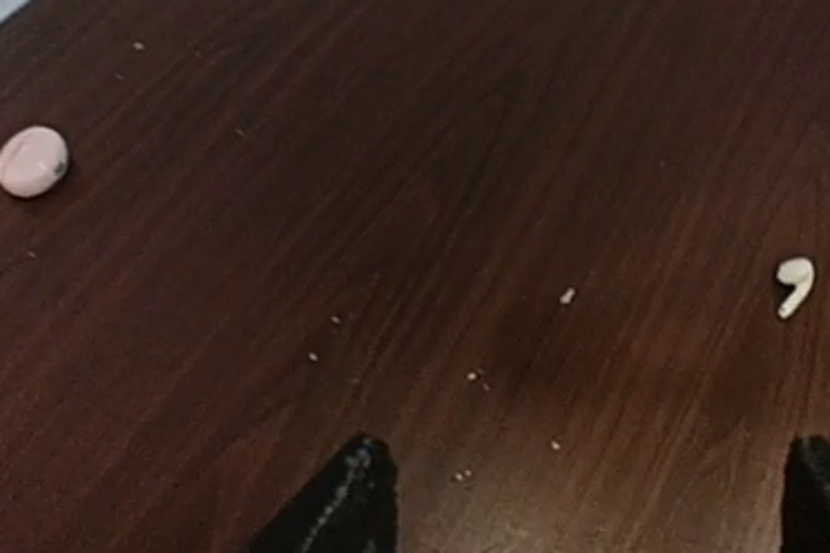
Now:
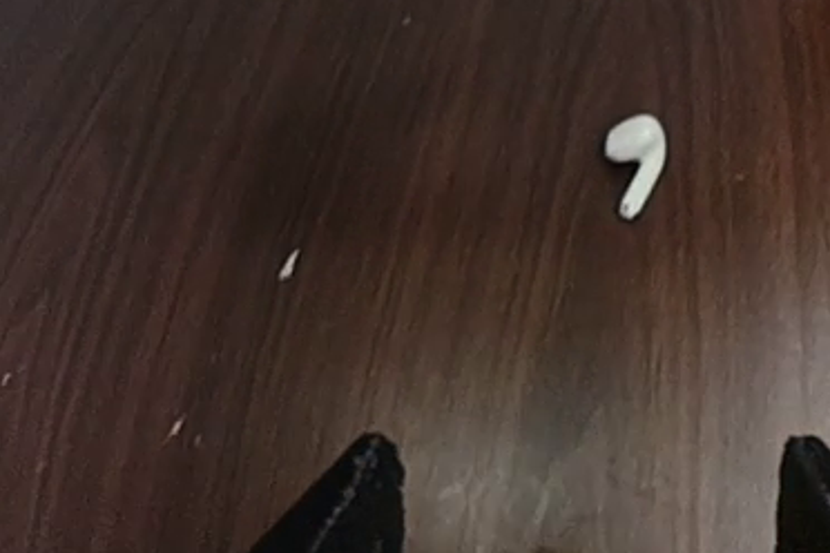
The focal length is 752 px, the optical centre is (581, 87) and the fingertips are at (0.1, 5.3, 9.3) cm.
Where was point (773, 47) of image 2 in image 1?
out of view
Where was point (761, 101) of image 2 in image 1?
out of view
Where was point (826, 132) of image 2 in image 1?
out of view
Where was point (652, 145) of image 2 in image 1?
[805, 278]
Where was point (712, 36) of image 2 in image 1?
out of view
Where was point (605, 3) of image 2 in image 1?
[792, 182]
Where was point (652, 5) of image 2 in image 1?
[820, 191]
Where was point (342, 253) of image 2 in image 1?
[603, 296]
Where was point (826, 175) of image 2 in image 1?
out of view
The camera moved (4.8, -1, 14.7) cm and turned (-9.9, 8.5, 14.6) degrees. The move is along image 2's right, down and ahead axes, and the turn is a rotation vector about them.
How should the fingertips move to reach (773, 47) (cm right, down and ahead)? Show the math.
In image 1: out of view, so can't triangulate
Estimated depth ≈ 26.0 cm
Right of the camera ≈ 6.8 cm
Down from the camera ≈ -1.4 cm
Offset = (right, down, depth) - fingertips = (6.8, -1.4, 26.0) - (0.1, 5.3, 9.3) = (6.7, -6.7, 16.7) cm
Between the fingers? no
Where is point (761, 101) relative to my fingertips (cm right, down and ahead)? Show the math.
In image 1: out of view, so can't triangulate
Estimated depth ≈ 24.6 cm
Right of the camera = (x - centre x) * depth / focal length = (761 - 581) * 24.6 / 752 = 5.9 cm
Down from the camera = (y - centre y) * depth / focal length = (101 - 87) * 24.6 / 752 = 0.5 cm
Offset = (right, down, depth) - fingertips = (5.9, 0.5, 24.6) - (0.1, 5.3, 9.3) = (5.8, -4.8, 15.3) cm
Between the fingers? no
